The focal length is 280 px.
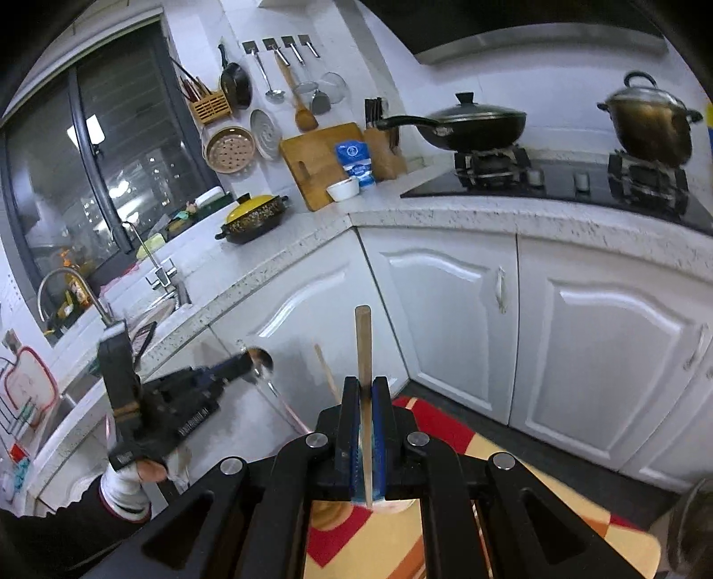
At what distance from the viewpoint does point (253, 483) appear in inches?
2.46

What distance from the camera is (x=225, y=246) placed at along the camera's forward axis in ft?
3.322

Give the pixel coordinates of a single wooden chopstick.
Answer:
[363,347]

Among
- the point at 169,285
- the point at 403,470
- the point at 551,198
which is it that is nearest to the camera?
the point at 403,470

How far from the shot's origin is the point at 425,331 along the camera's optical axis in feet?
2.688

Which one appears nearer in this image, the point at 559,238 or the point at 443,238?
the point at 559,238

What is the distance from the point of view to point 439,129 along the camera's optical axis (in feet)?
1.708

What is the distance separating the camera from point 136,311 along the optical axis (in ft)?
2.595

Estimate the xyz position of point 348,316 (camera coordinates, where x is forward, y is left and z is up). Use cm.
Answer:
(81.9, 3.1, -0.2)

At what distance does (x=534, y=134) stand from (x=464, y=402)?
0.959 metres

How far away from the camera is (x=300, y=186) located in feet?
2.739

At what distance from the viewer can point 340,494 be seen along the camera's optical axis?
2.59 inches

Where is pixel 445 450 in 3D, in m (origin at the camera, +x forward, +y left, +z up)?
(0.071, -0.026, -0.040)

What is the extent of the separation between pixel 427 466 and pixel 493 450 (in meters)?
0.369

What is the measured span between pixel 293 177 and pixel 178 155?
0.693m

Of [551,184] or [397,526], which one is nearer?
[397,526]

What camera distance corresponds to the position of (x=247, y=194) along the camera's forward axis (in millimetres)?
885

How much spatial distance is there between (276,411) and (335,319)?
319 millimetres
